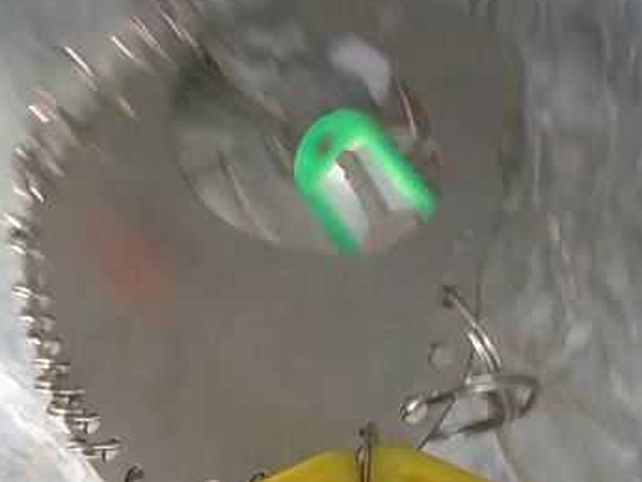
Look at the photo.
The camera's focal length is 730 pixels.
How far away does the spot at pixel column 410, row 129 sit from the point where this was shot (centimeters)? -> 22.1 cm from the camera.
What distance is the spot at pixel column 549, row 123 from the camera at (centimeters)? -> That's 21.6 cm.
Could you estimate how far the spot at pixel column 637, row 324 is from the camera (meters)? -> 0.209 m or so.
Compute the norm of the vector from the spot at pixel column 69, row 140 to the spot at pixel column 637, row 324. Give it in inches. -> About 7.2 in apart.
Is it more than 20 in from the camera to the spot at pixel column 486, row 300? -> No.
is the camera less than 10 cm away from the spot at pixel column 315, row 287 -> No.
